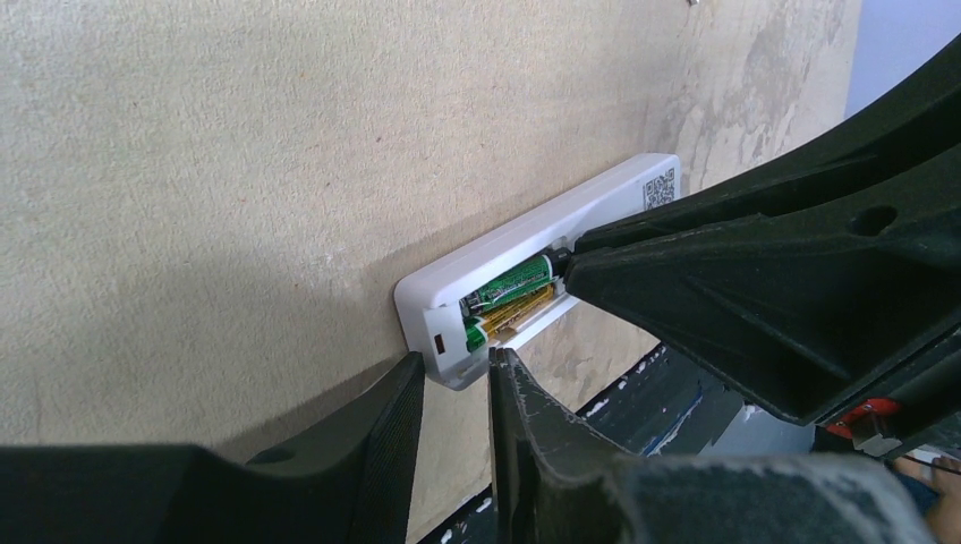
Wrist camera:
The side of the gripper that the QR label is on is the right.
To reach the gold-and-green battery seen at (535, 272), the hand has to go right.
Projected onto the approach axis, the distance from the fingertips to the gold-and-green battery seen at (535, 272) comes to 2.7 centimeters.
